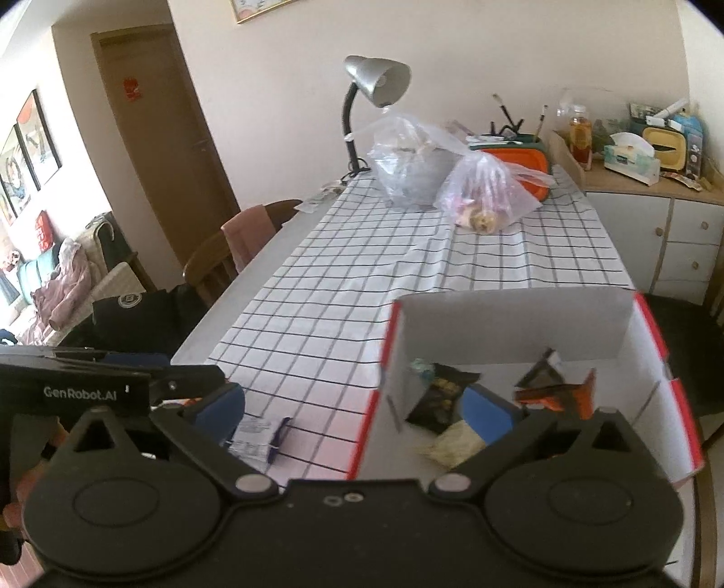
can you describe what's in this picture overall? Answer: it's a room in a home with a long table under a black-and-white grid cloth, holding an open box, some plastic bags and a desk lamp. black gripper parts with blue pads fill the foreground. behind the table there's a brown door, a low cabinet with bottles and tissues on it, and some framed pictures on the wall.
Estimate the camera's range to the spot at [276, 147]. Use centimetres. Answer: 115.6 centimeters
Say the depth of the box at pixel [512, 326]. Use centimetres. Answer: 34.1 centimeters
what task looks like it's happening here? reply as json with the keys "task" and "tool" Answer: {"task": "moving small packets into or out of an open box", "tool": "gripper with blue pads"}
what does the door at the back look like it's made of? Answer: wood
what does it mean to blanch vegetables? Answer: boil them briefly, then cool in ice water
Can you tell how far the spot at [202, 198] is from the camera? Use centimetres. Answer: 241.1 centimeters
